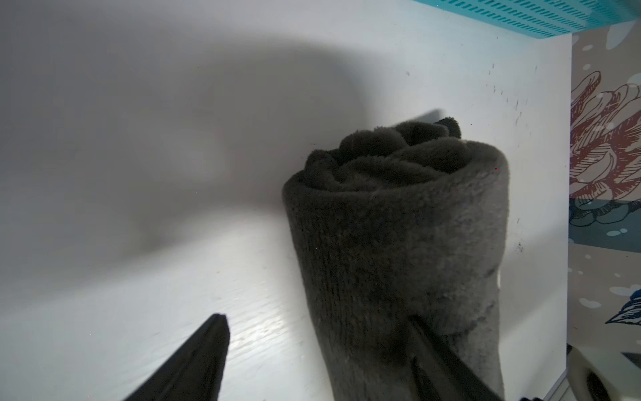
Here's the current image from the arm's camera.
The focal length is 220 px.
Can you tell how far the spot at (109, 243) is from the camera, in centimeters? The depth is 11.0 centimeters.
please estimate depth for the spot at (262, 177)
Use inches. I'd say 5.6 inches.
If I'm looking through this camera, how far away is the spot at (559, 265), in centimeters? The camera is 40.0 centimeters from the spot at (559, 265).
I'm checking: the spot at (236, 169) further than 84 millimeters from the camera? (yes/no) yes
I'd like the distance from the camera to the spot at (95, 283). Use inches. About 4.3 inches.
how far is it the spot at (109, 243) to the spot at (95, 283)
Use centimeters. approx 1.9 centimeters
